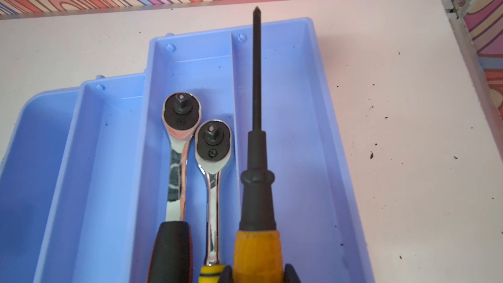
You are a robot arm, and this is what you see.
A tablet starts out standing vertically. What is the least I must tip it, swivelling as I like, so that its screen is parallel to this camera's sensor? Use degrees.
64 degrees
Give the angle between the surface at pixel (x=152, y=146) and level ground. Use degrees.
71 degrees
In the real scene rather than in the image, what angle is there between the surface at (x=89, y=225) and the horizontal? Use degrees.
1 degree
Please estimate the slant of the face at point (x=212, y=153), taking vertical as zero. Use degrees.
89 degrees
